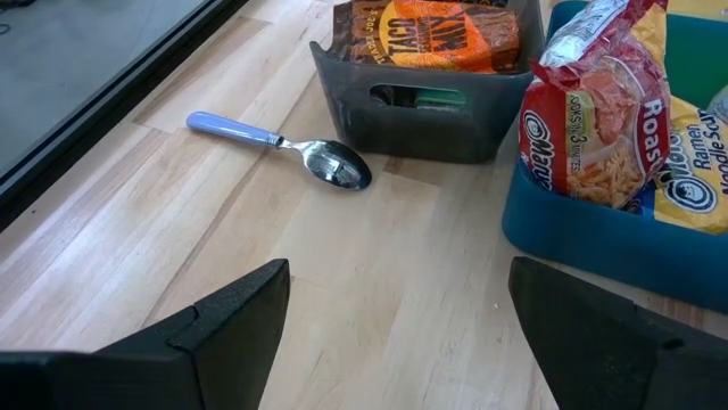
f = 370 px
**Compute the depth of the spot at pixel (298, 319) in camera coordinates.**
21.1cm

**How far does the spot at pixel (607, 37) lie from the point of view of this shot?**
16.5cm

**How far is the spot at pixel (212, 239) from me, looking through this camera?**
24.2cm

**Roughly how far is the spot at pixel (617, 124) from the spot at pixel (495, 261) in the actual scene?**
10.3cm

**Along the viewing direction, how far away is the spot at pixel (215, 316)?**
7.0cm

**Depth reading at the spot at pixel (645, 26)?**
17.0cm

**Guess how far the spot at pixel (495, 261) is from the lens.**
22.5cm

**How far does the spot at pixel (617, 124) lie from the point of view of this shot?**
15.2cm

